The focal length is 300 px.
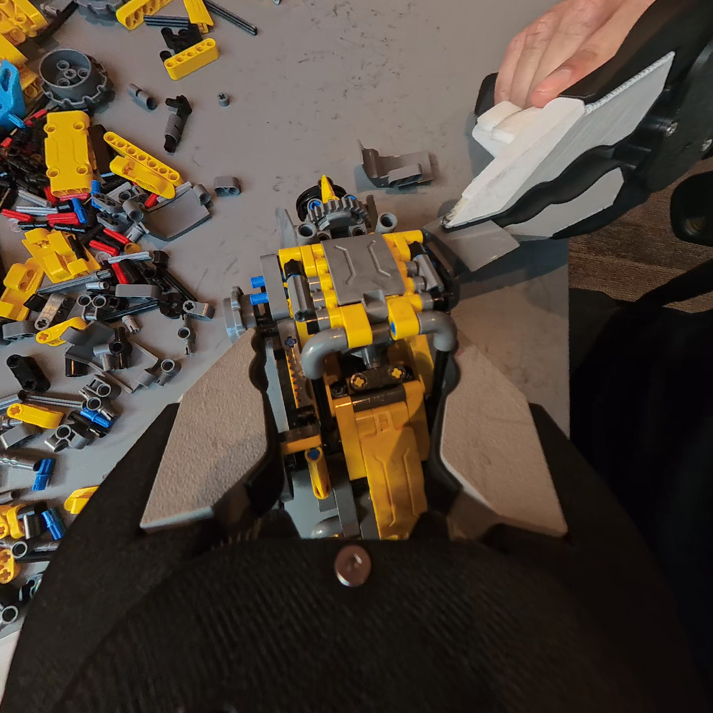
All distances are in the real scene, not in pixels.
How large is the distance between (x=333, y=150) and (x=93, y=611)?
25.0cm

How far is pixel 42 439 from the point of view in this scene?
164mm

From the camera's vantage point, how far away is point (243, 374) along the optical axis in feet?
0.325

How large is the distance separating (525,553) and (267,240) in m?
0.202

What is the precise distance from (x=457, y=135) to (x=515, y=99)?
0.056m

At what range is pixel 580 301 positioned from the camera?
34.0 cm

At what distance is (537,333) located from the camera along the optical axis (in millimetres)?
201

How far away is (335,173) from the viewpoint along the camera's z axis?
8.25 inches

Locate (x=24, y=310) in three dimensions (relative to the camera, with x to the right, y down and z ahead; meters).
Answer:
(-0.192, -0.027, 0.173)

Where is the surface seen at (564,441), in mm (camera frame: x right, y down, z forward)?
(53, 21, 77)

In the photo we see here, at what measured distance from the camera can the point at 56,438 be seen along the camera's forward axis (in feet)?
0.523

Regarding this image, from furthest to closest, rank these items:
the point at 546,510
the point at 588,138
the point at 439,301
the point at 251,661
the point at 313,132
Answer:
1. the point at 313,132
2. the point at 588,138
3. the point at 439,301
4. the point at 546,510
5. the point at 251,661

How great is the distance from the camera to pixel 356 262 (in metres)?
0.109

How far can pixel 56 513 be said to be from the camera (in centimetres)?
15.7

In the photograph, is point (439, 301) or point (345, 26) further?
point (345, 26)

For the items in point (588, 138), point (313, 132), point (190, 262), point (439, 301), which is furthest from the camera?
point (313, 132)

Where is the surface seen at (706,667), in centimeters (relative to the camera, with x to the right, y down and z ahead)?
(22.3, 19.8, 19.1)

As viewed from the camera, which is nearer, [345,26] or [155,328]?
[155,328]

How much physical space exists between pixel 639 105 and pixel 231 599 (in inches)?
8.47

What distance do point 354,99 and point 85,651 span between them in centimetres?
29.5

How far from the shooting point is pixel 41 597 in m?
0.050

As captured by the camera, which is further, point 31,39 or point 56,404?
point 31,39

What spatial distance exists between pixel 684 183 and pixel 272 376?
0.423 meters
